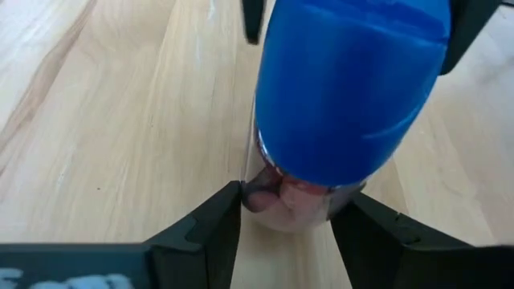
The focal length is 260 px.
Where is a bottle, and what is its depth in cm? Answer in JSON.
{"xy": [354, 52], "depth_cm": 4.9}
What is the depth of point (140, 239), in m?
0.104
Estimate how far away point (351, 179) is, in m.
0.062
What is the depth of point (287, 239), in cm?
11.5
